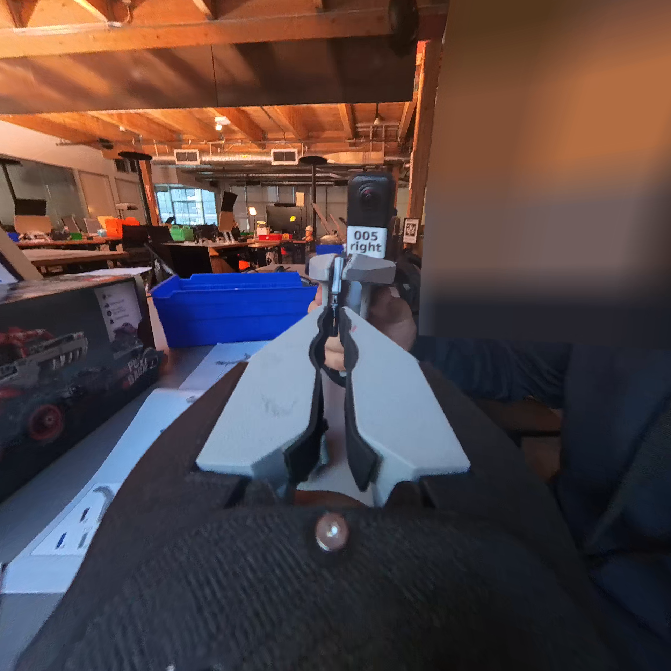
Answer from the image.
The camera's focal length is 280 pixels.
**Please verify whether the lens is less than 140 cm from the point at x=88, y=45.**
no

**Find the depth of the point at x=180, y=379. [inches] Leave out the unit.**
15.3

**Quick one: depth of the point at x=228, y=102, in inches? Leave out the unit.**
139.9

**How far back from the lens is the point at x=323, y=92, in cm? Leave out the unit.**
344.1

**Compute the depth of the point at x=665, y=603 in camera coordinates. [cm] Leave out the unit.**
16.3

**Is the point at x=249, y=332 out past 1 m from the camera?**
no

